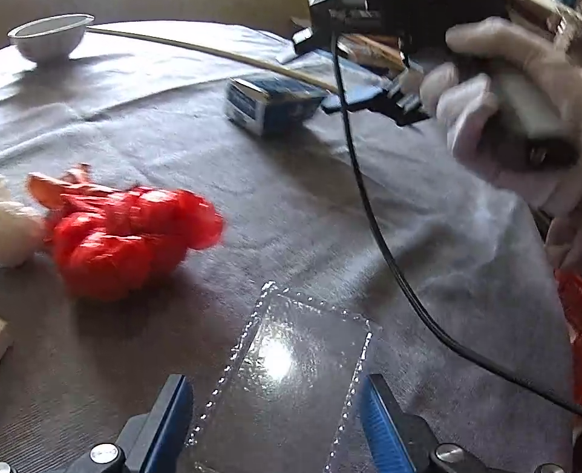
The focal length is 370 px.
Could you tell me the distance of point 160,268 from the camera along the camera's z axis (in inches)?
6.66

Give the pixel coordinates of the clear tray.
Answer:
(282, 404)

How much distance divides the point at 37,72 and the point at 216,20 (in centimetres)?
119.6

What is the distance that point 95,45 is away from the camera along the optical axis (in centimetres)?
46.1

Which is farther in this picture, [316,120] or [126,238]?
[316,120]

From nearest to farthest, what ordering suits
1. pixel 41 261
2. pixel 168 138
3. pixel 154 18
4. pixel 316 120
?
1. pixel 41 261
2. pixel 168 138
3. pixel 316 120
4. pixel 154 18

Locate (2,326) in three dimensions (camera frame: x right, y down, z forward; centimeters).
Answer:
(-13.6, 3.8, 13.2)

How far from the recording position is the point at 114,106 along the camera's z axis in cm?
32.0

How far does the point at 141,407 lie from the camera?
14.1 cm

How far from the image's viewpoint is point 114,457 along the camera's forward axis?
0.215 ft

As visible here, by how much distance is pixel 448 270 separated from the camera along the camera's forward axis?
0.832 feet

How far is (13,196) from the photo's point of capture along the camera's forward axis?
21.1cm

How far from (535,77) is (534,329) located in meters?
0.185

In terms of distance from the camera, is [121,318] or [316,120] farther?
[316,120]

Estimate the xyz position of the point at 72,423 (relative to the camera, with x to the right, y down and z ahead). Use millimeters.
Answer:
(-95, 79, 126)

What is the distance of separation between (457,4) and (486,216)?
0.205 m

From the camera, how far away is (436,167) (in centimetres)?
36.8

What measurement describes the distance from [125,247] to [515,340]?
0.824ft
